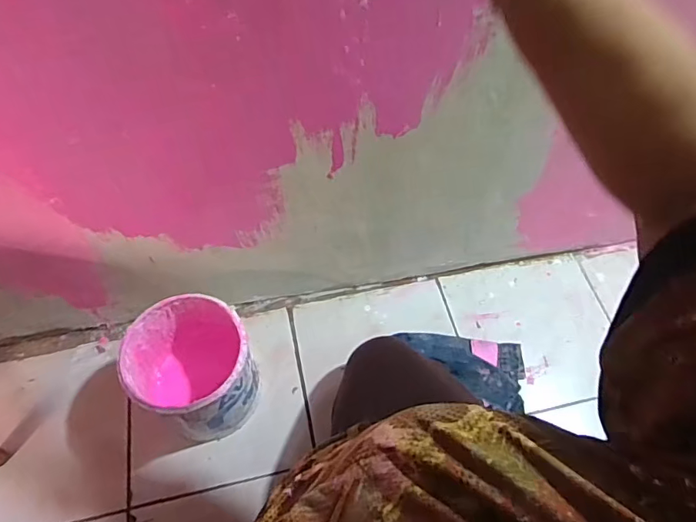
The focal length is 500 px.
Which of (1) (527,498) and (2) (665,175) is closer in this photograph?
(1) (527,498)

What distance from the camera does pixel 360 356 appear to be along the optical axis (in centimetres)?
77.2

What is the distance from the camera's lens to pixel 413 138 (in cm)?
65.1

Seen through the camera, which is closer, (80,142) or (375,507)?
(375,507)

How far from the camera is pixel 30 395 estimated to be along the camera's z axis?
32.97 inches

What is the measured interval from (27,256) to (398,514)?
693mm

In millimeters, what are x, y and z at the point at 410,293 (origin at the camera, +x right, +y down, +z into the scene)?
(121, 63, 957)

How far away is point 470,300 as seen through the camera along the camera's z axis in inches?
37.60

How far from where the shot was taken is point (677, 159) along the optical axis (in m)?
0.285

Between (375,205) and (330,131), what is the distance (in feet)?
0.590

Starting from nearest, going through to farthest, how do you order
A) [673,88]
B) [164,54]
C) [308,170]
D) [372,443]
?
1. [673,88]
2. [372,443]
3. [164,54]
4. [308,170]

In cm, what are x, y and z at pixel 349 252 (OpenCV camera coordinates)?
(0.2, -1.4, 87.8)

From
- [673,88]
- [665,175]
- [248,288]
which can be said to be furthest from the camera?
[248,288]

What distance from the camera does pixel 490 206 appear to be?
32.80 inches

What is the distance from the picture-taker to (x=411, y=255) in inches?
35.59

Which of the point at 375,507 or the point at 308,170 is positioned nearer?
the point at 375,507

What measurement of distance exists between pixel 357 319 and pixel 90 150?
533 millimetres

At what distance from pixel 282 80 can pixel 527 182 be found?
1.449 ft

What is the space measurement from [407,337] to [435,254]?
16.4 cm

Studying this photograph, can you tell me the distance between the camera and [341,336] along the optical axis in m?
0.913

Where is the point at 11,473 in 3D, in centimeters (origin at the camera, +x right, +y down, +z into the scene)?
(-52.5, 33.2, 77.4)

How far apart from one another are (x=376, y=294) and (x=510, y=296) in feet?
0.850

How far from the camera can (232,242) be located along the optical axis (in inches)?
30.19
